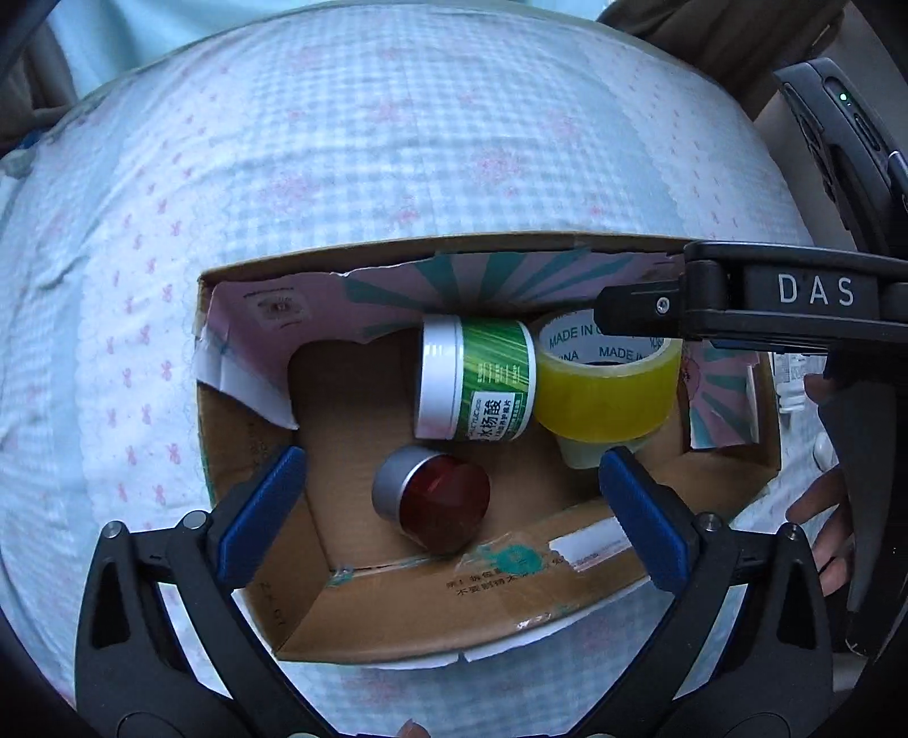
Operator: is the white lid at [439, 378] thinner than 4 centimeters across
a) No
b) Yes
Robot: b) Yes
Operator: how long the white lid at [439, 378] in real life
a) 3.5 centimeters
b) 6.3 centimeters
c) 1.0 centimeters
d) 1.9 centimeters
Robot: b) 6.3 centimeters
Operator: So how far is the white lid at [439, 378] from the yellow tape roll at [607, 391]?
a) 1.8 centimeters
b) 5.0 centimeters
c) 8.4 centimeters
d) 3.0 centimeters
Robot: c) 8.4 centimeters
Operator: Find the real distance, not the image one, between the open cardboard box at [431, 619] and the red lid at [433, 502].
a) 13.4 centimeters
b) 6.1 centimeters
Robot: b) 6.1 centimeters
